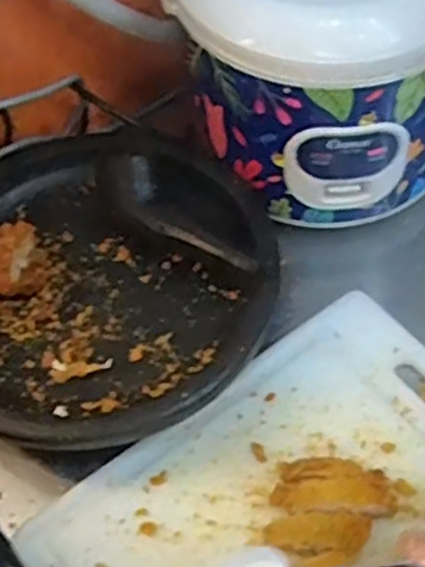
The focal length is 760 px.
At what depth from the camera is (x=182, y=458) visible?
1.920 feet

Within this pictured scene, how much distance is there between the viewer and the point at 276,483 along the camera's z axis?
556 mm

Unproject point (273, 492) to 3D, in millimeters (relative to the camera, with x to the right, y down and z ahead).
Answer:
(45, 154, 550)

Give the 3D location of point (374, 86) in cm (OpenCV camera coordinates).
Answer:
(11.9, -14.4, 55.6)

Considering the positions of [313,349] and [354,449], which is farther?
[313,349]

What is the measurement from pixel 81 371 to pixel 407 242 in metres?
0.319

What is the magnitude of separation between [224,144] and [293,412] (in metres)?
0.232

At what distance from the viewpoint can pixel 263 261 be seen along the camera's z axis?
2.029ft

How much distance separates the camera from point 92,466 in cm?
60.7

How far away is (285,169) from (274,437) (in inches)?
8.69

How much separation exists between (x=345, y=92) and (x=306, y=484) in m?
0.287

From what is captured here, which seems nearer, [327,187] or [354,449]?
[354,449]

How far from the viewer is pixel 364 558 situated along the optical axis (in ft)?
1.721

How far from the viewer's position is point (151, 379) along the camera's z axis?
588 mm

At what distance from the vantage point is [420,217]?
71.6 centimetres

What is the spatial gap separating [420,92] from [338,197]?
115 millimetres

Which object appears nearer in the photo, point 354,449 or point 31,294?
point 354,449

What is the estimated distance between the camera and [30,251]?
25.86 inches

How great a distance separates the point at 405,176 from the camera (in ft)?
2.160

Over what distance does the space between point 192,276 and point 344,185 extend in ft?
0.492

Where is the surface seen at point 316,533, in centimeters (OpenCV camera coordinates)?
(7.2, 17.6, 52.0)
